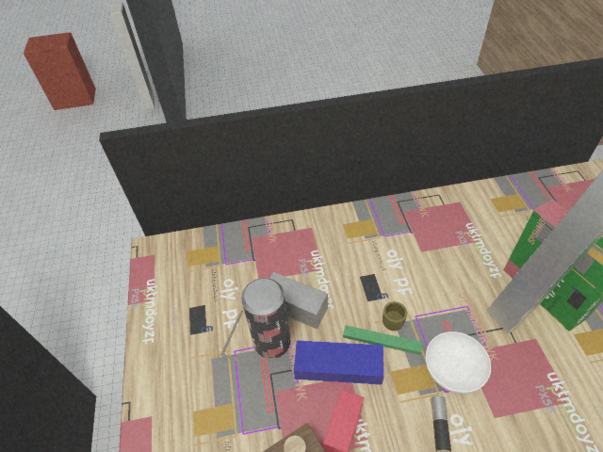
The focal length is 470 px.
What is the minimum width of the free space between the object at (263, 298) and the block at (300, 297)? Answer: 20 millimeters.
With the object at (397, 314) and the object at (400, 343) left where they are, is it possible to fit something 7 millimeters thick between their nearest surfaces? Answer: Yes.
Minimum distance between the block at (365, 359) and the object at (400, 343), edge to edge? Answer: 12 millimeters.
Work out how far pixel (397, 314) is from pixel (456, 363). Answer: 103 millimeters.
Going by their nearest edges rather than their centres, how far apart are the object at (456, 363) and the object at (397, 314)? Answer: 46 millimeters.
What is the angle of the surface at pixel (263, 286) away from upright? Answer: 90 deg.
